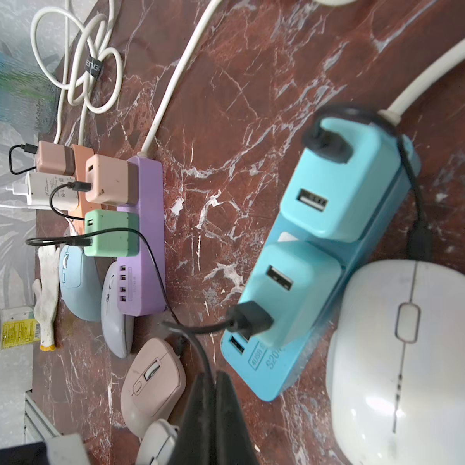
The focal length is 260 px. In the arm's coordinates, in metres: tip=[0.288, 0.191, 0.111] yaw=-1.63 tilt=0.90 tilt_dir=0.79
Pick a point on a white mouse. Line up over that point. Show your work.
White mouse: at (414, 343)
Spot straight below the gripper: (303, 338)
Error right in the picture ≈ 0.052 m
Error up in the picture ≈ 0.009 m
Picture right, in the arm's axes = (cos(yaw), sin(yaw)) = (cos(-1.63), sin(-1.63)) = (-0.059, -0.998)
Picture up, in the arm's axes = (-sin(yaw), cos(yaw)) = (0.998, -0.059)
Move = error right × picture right + error up × picture up = 0.052 × (-0.059, -0.998) + 0.009 × (0.998, -0.059) = (0.006, -0.052) m
Goal = tip + move = (0.288, 0.191) + (0.006, -0.052) = (0.294, 0.139) m
Length of the move = √(0.006² + (-0.052)²) = 0.052 m
Lined up before the move (within 0.02 m)? 0.052 ≥ 0.02, so no
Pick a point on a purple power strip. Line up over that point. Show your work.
Purple power strip: at (140, 289)
Spot straight below the gripper: (303, 338)
Error right in the picture ≈ -0.168 m
Error up in the picture ≈ 0.012 m
Picture right, in the arm's axes = (cos(yaw), sin(yaw)) = (cos(-1.63), sin(-1.63)) = (-0.059, -0.998)
Picture up, in the arm's axes = (-sin(yaw), cos(yaw)) = (0.998, -0.059)
Move = error right × picture right + error up × picture up = -0.168 × (-0.059, -0.998) + 0.012 × (0.998, -0.059) = (0.022, 0.167) m
Goal = tip + move = (0.288, 0.191) + (0.022, 0.167) = (0.310, 0.358) m
Length of the move = √(0.022² + 0.167²) = 0.168 m
Lined up before the move (within 0.02 m)? 0.168 ≥ 0.02, so no
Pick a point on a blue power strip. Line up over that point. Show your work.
Blue power strip: at (269, 370)
Spot straight below the gripper: (303, 338)
Error right in the picture ≈ -0.022 m
Error up in the picture ≈ -0.022 m
Picture right, in the arm's axes = (cos(yaw), sin(yaw)) = (cos(-1.63), sin(-1.63)) = (-0.059, -0.998)
Picture up, in the arm's axes = (-sin(yaw), cos(yaw)) = (0.998, -0.059)
Move = error right × picture right + error up × picture up = -0.022 × (-0.059, -0.998) + (-0.022) × (0.998, -0.059) = (-0.021, 0.023) m
Goal = tip + move = (0.288, 0.191) + (-0.021, 0.023) = (0.267, 0.214) m
Length of the move = √((-0.021)² + 0.023²) = 0.031 m
Lined up before the move (within 0.02 m)? 0.031 ≥ 0.02, so no
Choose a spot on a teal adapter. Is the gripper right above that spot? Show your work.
Teal adapter: at (334, 194)
Spot straight below the gripper: (303, 338)
Error right in the picture ≈ 0.034 m
Error up in the picture ≈ 0.065 m
Picture right, in the arm's axes = (cos(yaw), sin(yaw)) = (cos(-1.63), sin(-1.63)) = (-0.059, -0.998)
Picture up, in the arm's axes = (-sin(yaw), cos(yaw)) = (0.998, -0.059)
Move = error right × picture right + error up × picture up = 0.034 × (-0.059, -0.998) + 0.065 × (0.998, -0.059) = (0.063, -0.038) m
Goal = tip + move = (0.288, 0.191) + (0.063, -0.038) = (0.351, 0.153) m
Length of the move = √(0.063² + (-0.038)²) = 0.074 m
Lined up (within 0.02 m)? 0.074 ≥ 0.02, so no
